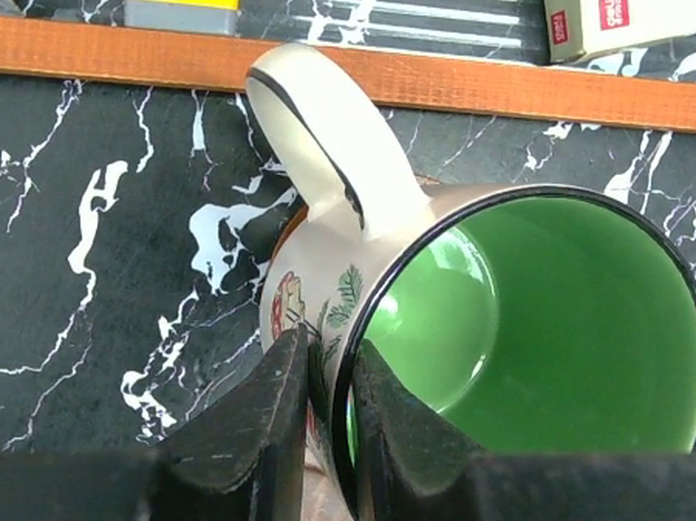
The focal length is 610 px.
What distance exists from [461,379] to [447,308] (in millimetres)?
28

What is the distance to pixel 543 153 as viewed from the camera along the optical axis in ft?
0.930

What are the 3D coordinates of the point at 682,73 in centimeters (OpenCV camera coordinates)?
(15.8, -8.8, 28.8)

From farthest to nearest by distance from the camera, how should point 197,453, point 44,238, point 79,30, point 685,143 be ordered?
point 685,143 > point 44,238 > point 79,30 > point 197,453

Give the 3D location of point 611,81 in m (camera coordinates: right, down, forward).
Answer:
(0.112, -0.076, 0.259)

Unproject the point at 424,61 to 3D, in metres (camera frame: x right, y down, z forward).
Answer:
(0.031, -0.081, 0.248)

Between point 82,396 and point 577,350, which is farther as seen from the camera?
point 82,396

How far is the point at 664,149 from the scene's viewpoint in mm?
291

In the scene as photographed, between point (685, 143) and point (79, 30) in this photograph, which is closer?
point (79, 30)

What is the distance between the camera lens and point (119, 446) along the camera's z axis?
0.271 m

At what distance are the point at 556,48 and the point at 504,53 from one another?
0.022 metres

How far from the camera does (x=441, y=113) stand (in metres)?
0.276

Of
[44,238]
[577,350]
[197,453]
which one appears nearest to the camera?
[197,453]

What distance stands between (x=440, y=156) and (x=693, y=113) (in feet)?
0.361

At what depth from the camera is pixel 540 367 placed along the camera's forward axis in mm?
204

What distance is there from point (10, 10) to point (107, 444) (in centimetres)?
18.8

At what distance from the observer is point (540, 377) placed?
0.665ft

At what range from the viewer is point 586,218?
161 mm

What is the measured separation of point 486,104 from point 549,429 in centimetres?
13.3

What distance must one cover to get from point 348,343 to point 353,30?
0.184m

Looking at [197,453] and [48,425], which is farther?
[48,425]

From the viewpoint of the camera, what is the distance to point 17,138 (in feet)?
0.832

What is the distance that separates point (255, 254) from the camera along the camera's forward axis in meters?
0.271
